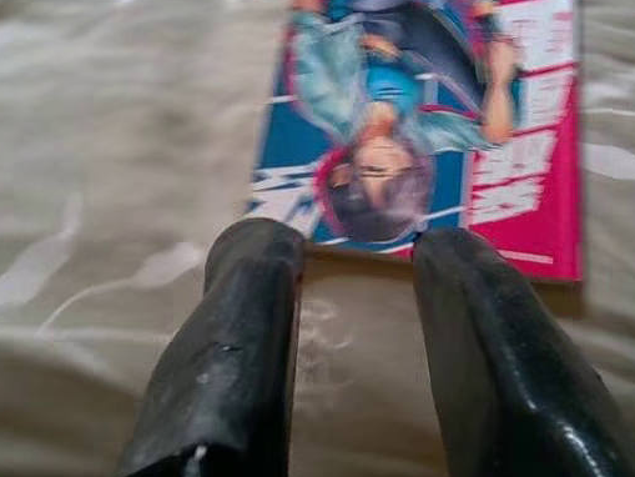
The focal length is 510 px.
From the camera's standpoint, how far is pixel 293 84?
0.249 metres

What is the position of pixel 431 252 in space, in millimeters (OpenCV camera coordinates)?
(21, 3, 92)

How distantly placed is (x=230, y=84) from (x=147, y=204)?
2.94 inches

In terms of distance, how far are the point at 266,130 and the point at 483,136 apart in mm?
105

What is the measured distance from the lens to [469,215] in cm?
22.1

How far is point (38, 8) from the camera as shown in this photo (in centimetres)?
26.9

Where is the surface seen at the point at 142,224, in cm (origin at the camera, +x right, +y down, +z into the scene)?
(-8.2, -0.7, 23.4)

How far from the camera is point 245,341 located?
0.061 meters

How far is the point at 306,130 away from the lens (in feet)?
0.788

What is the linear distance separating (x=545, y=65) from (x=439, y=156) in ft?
0.249

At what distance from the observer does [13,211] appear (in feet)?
0.777

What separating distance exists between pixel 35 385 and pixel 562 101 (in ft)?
0.913

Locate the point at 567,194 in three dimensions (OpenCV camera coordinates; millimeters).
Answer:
(114, -20, 223)

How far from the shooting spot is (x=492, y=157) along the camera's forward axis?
0.229 m

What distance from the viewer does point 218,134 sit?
0.808 ft

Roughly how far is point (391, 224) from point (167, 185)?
0.353ft

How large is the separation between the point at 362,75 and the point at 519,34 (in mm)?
85

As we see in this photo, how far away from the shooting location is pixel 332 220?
22.6cm
